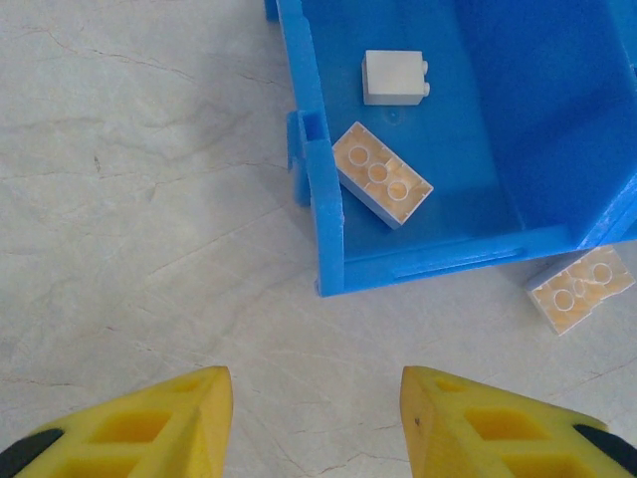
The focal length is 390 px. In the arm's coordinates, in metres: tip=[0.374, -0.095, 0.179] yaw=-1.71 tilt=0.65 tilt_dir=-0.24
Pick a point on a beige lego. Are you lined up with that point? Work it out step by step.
Beige lego: pixel (374, 174)
Where the gripper would land if it went straight down: (295, 342)
Error right in the picture: about 0.047 m
Error up in the picture: about 0.102 m
Picture right, in the arm's axes = (cos(yaw), sin(yaw)) = (cos(-1.71), sin(-1.71)) = (-0.139, -0.990)
Picture up, in the arm's axes = (-sin(yaw), cos(yaw)) = (0.990, -0.139)
Move = error right * picture right + error up * picture up = 0.047 * (-0.139, -0.990) + 0.102 * (0.990, -0.139) = (0.094, -0.061) m
Goal = tip + move = (0.374, -0.095) + (0.094, -0.061) = (0.468, -0.156) m
Length of the move = sqrt(0.094^2 + (-0.061)^2) = 0.112 m
Lined up (within 0.02 m)? 0.112 >= 0.02, so no
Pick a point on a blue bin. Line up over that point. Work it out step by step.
Blue bin: pixel (521, 136)
Where the gripper would land if it went straight down: (295, 342)
Error right in the picture: about 0.137 m
Error up in the picture: about 0.124 m
Picture right, in the arm's axes = (cos(yaw), sin(yaw)) = (cos(-1.71), sin(-1.71)) = (-0.139, -0.990)
Picture up, in the arm's axes = (-sin(yaw), cos(yaw)) = (0.990, -0.139)
Move = error right * picture right + error up * picture up = 0.137 * (-0.139, -0.990) + 0.124 * (0.990, -0.139) = (0.104, -0.153) m
Goal = tip + move = (0.374, -0.095) + (0.104, -0.153) = (0.478, -0.248) m
Length of the move = sqrt(0.104^2 + (-0.153)^2) = 0.185 m
Lined up to begin with (within 0.02 m)? 0.185 >= 0.02, so no
